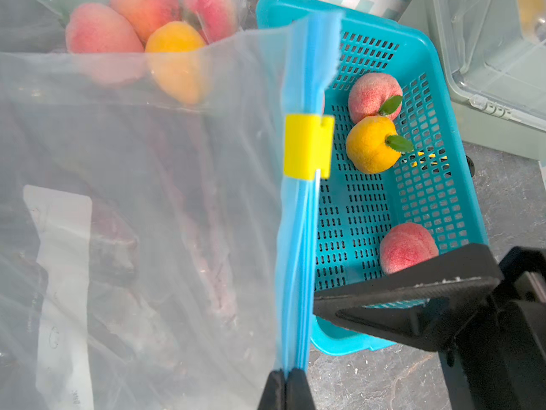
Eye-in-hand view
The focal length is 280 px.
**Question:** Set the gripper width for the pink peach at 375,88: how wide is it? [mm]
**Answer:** 51 millimeters

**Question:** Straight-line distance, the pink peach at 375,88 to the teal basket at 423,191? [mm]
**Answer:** 153 millimeters

